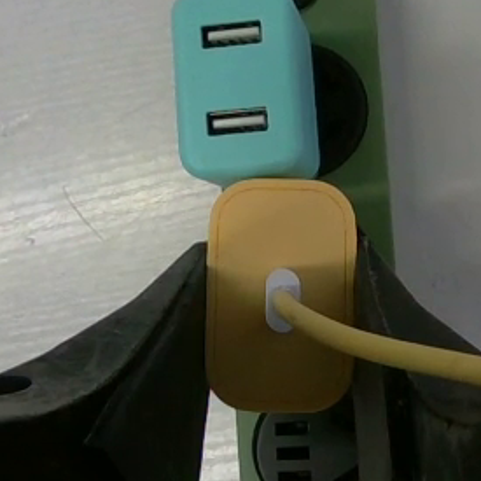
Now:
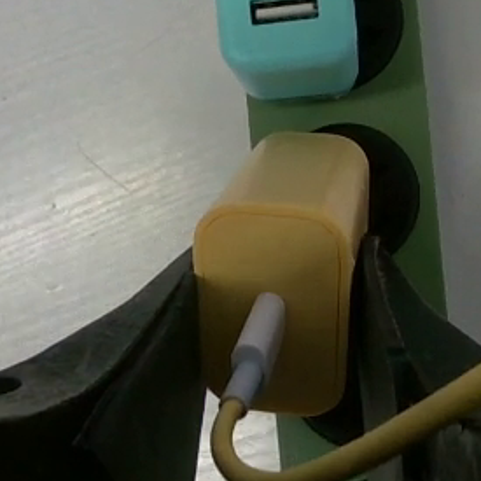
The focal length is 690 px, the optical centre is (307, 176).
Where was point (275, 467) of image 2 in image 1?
out of view
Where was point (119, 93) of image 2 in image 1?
[108, 147]
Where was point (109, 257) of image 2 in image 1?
[74, 297]
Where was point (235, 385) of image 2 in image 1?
moved
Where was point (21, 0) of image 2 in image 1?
[35, 48]
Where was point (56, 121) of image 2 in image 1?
[48, 163]
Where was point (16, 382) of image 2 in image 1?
on the gripper
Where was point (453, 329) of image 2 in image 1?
on the gripper
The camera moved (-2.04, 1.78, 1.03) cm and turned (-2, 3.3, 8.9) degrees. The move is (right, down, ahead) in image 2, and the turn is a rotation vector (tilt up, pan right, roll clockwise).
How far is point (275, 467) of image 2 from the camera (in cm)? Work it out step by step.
In image 1: out of view, so can't triangulate
Depth by eye: about 19.1 cm
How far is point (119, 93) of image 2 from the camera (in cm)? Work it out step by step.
In image 1: (108, 147)
Lens distortion: small
Without the rotation = (108, 147) rotated by (2, -3.3, -8.9) degrees = (60, 157)
Shift in y = 157 - 93 = 64 px
Pixels from centre = 157 - 176 = -19 px
Depth = (focal length * move down - pixels from centre * move ahead) / shift = (690 * 1.78 - (-19) * 1.03) / 64 = (1228.2 - (-19.57)) / 64 = 1247.77 / 64 = 19.5 cm
